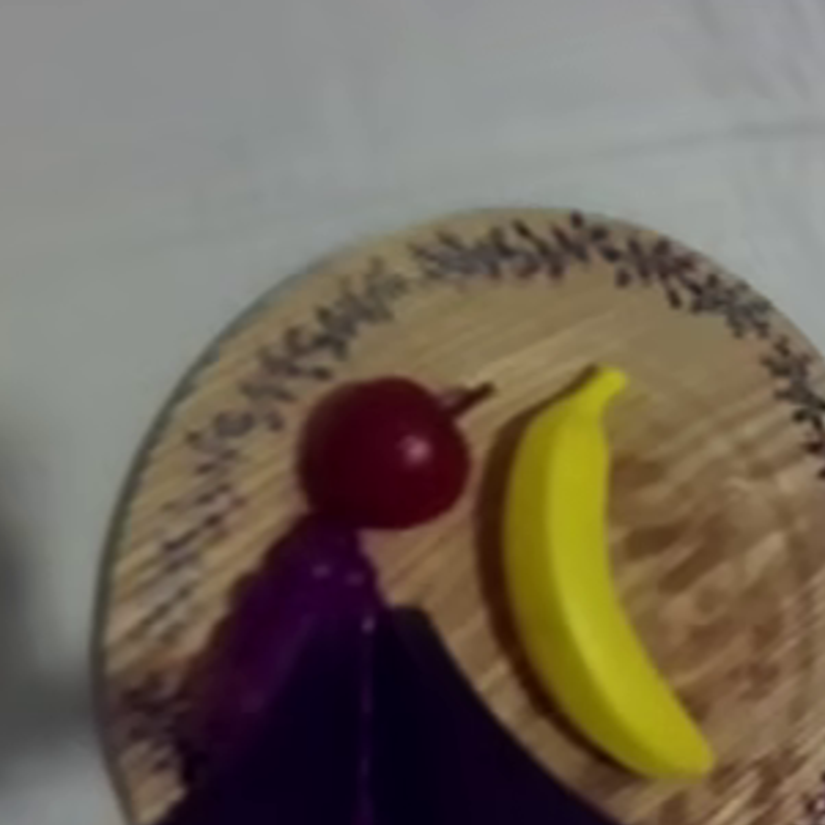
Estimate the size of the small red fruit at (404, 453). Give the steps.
Actual size ≈ 5.6 cm
Edges: (302, 453), (470, 453)
Size in pixels = 470 - 302 = 168 px
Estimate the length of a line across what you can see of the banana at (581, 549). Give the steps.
Actual size ≈ 13.5 cm
Edges: (548, 404), (631, 768)
Size in pixels = √((631 - 548)² + (768 - 404)²) = 373 px
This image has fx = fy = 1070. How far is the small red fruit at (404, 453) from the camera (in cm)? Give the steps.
Depth = focal length × actual size / size in pixels = 1070 × 5.6 / 168 = 35.7 cm
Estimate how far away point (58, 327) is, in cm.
36.9
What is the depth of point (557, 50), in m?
0.436
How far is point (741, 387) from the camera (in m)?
0.410
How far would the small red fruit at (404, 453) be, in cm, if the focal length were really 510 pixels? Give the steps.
Depth = focal length × actual size / size in pixels = 510 × 5.6 / 168 = 17.0 cm
